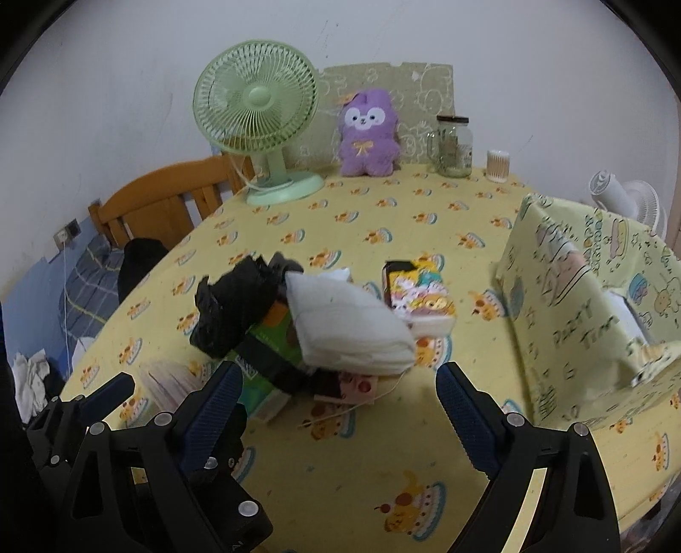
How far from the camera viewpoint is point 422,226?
334mm

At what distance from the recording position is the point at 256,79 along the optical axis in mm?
299

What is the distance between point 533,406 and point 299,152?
28.25 inches

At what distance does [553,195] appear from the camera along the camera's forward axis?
53.6 centimetres

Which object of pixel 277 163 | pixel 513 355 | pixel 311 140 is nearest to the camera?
pixel 513 355

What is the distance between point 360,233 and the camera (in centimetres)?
33.4

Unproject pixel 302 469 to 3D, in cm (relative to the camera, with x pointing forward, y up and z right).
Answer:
(13.0, -10.6, -2.1)

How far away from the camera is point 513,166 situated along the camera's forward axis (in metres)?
0.530

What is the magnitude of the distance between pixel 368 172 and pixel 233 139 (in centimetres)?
29.8

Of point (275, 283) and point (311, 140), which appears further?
point (311, 140)

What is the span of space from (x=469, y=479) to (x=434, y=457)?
0.089 feet

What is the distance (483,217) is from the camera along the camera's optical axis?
1.109ft

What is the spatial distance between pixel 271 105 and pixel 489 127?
0.527m

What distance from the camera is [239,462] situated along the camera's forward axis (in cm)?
13.4

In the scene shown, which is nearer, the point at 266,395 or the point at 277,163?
the point at 266,395

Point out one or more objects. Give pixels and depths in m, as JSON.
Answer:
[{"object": "white folded cloth", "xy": [349, 328], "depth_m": 0.147}, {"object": "tabletop", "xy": [362, 468], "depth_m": 0.127}]

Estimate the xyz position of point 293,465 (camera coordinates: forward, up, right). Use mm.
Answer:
(132, -105, -27)

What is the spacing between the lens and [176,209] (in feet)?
2.496
